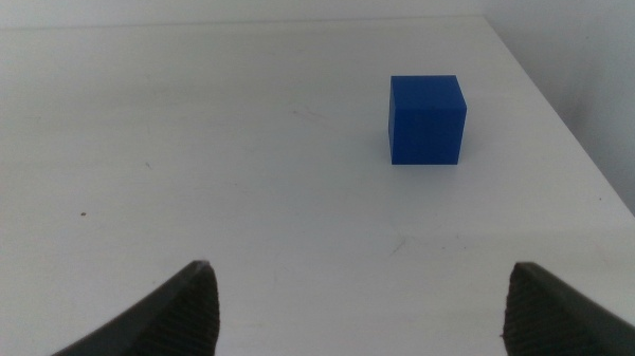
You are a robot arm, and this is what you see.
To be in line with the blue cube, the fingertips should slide 5.5 centimeters to the right.
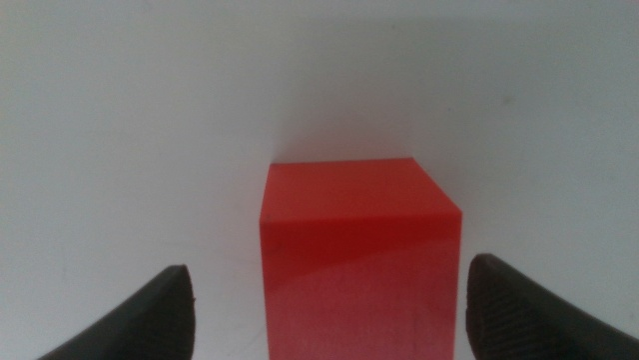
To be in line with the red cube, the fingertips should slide 0.7 centimeters to the right.
